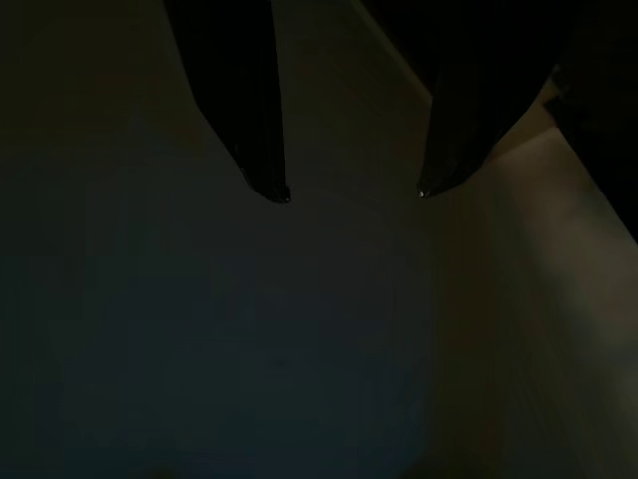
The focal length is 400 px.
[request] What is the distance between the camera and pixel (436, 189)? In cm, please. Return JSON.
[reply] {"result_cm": 10.3}
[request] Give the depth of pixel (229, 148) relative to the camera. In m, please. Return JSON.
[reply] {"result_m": 0.084}
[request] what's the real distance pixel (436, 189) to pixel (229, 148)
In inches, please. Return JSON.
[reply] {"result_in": 2.1}
